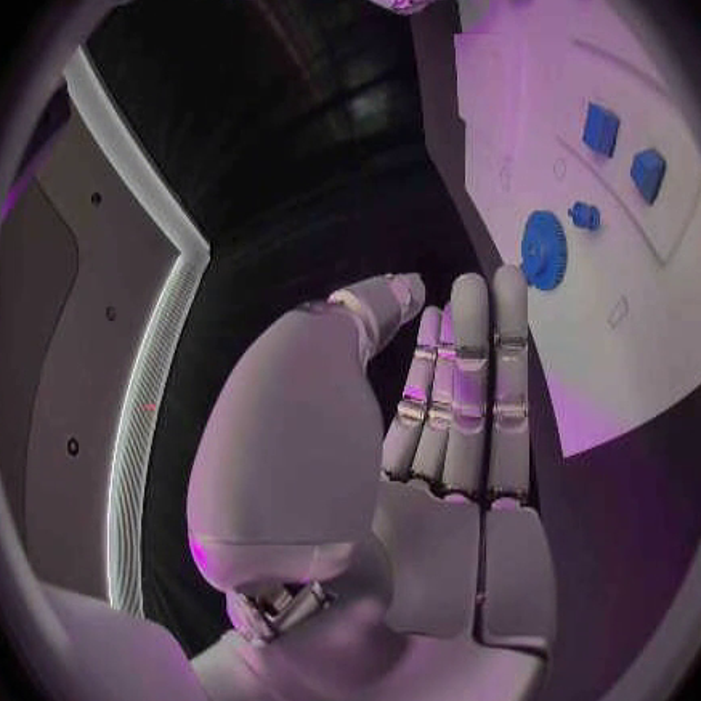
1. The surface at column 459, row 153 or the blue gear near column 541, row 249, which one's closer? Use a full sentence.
The nearer to the camera, of the blue gear near column 541, row 249 and the surface at column 459, row 153, is the blue gear near column 541, row 249.
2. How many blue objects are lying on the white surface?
There are four blue objects on the white surface.
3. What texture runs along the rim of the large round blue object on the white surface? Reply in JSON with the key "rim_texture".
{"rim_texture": "toothed ridges"}
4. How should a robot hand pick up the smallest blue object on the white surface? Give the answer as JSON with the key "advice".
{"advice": "Pinch it gently between the thumb and a fingertip, and lift it straight up without knocking the nearby pieces."}
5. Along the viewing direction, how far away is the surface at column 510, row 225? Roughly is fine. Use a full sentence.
The camera is separated from the surface at column 510, row 225 by 0.20 m.
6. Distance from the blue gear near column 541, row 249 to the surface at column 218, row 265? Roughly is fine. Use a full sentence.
From the surface at column 218, row 265 to the blue gear near column 541, row 249 it is 1.77 m.
